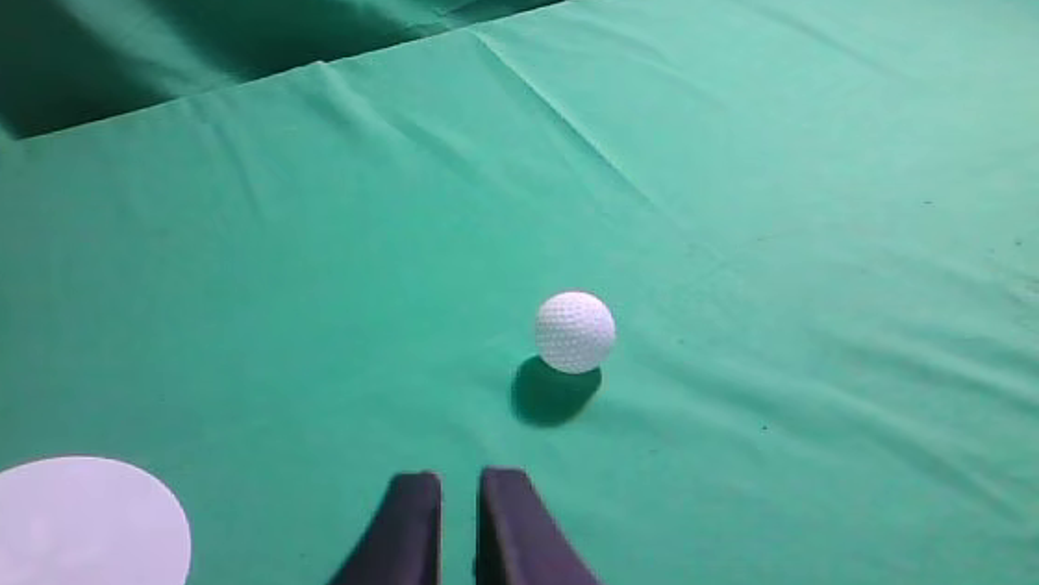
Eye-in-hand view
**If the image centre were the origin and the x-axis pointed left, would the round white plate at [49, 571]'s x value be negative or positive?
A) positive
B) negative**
A)

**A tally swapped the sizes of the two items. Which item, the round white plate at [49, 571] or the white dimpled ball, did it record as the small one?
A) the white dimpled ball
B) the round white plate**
B)

